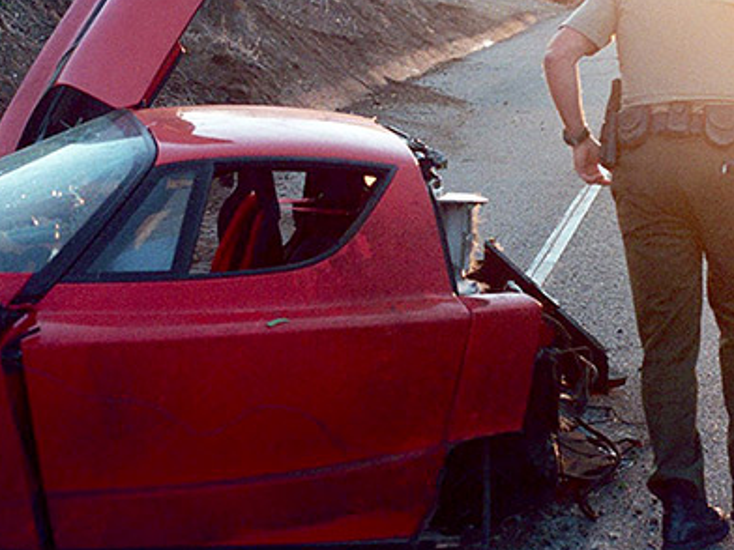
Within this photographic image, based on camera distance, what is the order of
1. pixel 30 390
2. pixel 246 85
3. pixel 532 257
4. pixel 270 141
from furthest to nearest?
1. pixel 246 85
2. pixel 532 257
3. pixel 270 141
4. pixel 30 390

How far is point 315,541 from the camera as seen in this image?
156 inches

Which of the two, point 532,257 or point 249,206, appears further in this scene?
point 532,257

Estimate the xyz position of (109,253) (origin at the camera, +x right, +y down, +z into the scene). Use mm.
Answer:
(-757, -63, 3797)

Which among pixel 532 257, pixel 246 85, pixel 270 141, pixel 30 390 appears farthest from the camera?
pixel 246 85

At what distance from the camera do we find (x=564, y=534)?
440 centimetres

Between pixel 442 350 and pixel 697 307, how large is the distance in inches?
37.0

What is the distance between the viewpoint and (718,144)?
13.9 ft

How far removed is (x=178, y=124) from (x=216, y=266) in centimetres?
53

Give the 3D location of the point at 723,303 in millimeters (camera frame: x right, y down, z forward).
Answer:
(1193, 96, 4466)

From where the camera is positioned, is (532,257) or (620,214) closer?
(620,214)

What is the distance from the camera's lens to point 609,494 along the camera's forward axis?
186 inches

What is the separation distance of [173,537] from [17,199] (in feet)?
3.86

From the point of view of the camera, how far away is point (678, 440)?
14.4 ft

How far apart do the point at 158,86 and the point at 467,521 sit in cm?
218

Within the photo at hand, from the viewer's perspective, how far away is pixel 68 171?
4.18 metres

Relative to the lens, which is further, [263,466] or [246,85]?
[246,85]

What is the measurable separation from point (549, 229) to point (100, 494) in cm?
565

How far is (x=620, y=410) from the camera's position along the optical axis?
18.0ft

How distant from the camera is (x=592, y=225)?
9082 millimetres

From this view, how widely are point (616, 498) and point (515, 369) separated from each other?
787 millimetres

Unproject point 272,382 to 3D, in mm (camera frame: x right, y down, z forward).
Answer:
(-278, 316, 3825)

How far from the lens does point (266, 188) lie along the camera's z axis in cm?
434
